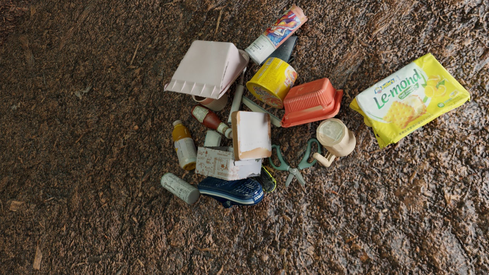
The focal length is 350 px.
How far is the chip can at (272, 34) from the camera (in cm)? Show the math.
Edge pixels: (251, 58), (302, 10)
True size across the line of sight ≈ 22.8 cm
Size in pixels = √((302 - 251)² + (58 - 10)²) = 70 px
Distance from the camera = focal length × true size / size in pixels = 350 × 22.8 / 70 = 114.0 cm
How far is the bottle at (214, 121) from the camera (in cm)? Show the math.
Edge pixels: (191, 109), (232, 136)
True size across the line of sight ≈ 16.8 cm
Size in pixels = √((232 - 191)² + (136 - 109)²) = 49 px
Distance from the camera = focal length × true size / size in pixels = 350 × 16.8 / 49 = 120.0 cm
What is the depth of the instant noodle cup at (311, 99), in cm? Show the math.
Edge pixels: (284, 108), (342, 93)
True size across the line of sight ≈ 16.8 cm
Size in pixels = √((342 - 284)² + (108 - 93)²) = 60 px
Distance from the camera = focal length × true size / size in pixels = 350 × 16.8 / 60 = 98.0 cm
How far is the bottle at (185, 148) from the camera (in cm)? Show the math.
Edge pixels: (177, 120), (191, 169)
True size across the line of sight ≈ 18.3 cm
Size in pixels = √((191 - 177)² + (169 - 120)²) = 51 px
Distance from the camera = focal length × true size / size in pixels = 350 × 18.3 / 51 = 125.6 cm
